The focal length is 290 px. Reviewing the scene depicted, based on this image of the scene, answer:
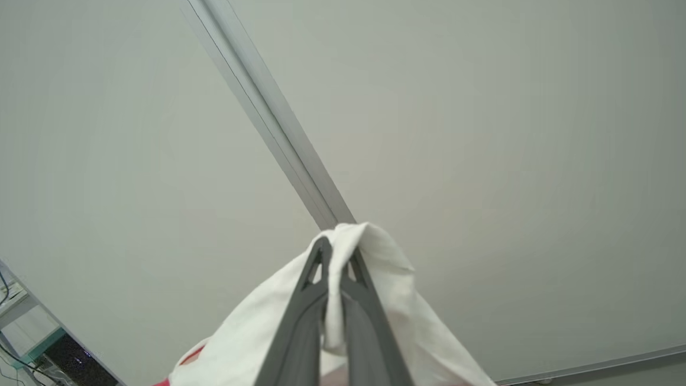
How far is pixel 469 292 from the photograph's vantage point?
476mm

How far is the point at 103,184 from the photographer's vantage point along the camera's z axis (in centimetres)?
56.9

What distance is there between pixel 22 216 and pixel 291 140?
2.398 ft

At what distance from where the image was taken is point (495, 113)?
39.4 cm

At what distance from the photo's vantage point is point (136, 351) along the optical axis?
2.572 ft

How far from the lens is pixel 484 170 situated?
41.7cm

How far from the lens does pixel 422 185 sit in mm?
447

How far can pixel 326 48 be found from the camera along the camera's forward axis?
428mm

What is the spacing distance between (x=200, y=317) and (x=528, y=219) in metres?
0.71

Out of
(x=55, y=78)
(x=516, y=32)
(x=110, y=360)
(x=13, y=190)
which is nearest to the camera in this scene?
(x=516, y=32)

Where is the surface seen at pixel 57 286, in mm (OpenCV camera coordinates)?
(-794, 258, 732)

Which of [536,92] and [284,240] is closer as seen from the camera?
[536,92]

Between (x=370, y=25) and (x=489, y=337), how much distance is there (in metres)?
0.53

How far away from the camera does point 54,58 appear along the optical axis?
0.48 metres

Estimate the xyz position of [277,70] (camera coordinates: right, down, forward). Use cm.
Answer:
(-10.2, -18.6, 45.7)

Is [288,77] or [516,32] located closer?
[516,32]

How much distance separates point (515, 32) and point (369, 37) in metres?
0.18

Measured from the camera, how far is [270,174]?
0.50 m

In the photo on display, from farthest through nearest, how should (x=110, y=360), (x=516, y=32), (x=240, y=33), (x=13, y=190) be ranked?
(x=110, y=360) → (x=13, y=190) → (x=240, y=33) → (x=516, y=32)

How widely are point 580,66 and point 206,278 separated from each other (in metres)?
0.72

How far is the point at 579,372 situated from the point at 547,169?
0.36 meters

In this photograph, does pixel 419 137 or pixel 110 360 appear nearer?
pixel 419 137

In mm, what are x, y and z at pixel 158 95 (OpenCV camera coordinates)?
(-303, -160, 474)
